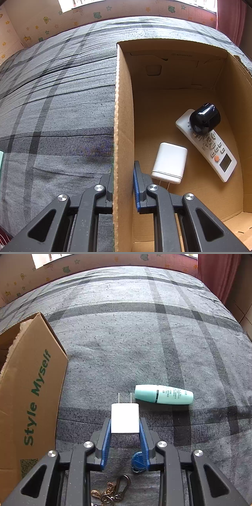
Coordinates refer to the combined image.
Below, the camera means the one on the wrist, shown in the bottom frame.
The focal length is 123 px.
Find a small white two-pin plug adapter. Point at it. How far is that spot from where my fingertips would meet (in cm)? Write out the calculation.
Where the fingertips would meet: at (126, 423), depth: about 12.9 cm
Small white two-pin plug adapter: at (125, 417), depth: about 11.4 cm
Ahead = object depth - fingertip depth = 11.4 - 12.9 = -1.5 cm
Right of the fingertips: about -0.1 cm
Down from the fingertips: about -1.0 cm
Distance = sqrt(ahead^2 + right^2 + down^2) = sqrt((-1.5)^2 + (-0.1)^2 + (-1.0)^2) = 1.8 cm
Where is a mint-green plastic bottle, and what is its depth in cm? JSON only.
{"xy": [164, 394], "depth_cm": 16.3}
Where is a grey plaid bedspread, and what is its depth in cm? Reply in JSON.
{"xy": [167, 347], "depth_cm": 21.8}
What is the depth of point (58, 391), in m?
0.18
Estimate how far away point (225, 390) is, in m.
0.18
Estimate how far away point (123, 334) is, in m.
0.23
